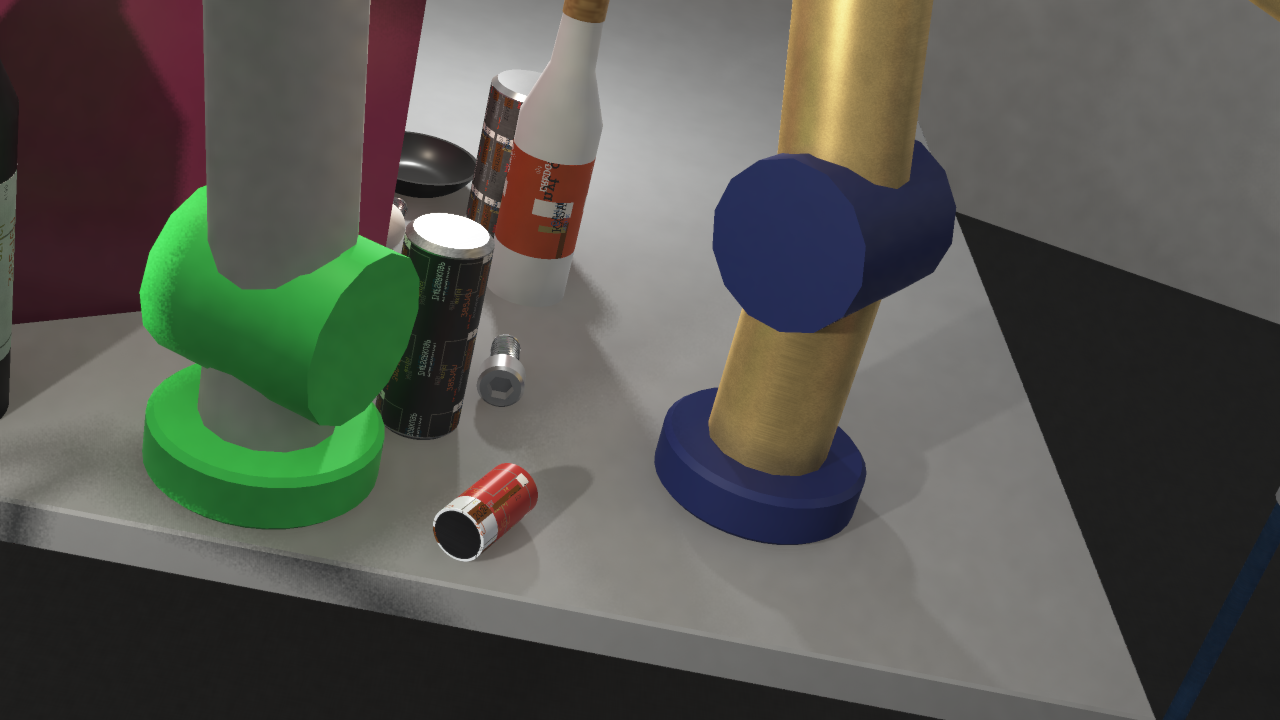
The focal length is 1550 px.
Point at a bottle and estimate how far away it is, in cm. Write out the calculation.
Pixel: (551, 166)
Endpoints: (513, 141), (595, 158)
Apparent span = sqrt((595 - 513)^2 + (158 - 141)^2) = 84 px
Physical span ≈ 5.9 cm
Depth = focal length * physical span / apparent span = 1550 * 5.9 / 84 = 108.9 cm
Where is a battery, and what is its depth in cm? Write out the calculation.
Pixel: (485, 512)
Endpoints: (441, 548), (530, 476)
Apparent span = sqrt((530 - 441)^2 + (548 - 476)^2) = 114 px
Physical span ≈ 6.7 cm
Depth = focal length * physical span / apparent span = 1550 * 6.7 / 114 = 91.1 cm
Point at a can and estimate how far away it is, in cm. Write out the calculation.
Pixel: (439, 326)
Endpoints: (410, 438), (454, 215)
Apparent span = sqrt((454 - 410)^2 + (438 - 215)^2) = 227 px
Physical span ≈ 14.0 cm
Depth = focal length * physical span / apparent span = 1550 * 14.0 / 227 = 95.6 cm
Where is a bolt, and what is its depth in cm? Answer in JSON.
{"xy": [502, 373], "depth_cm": 99.3}
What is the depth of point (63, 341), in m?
0.96
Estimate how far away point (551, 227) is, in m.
1.11
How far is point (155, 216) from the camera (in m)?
0.98
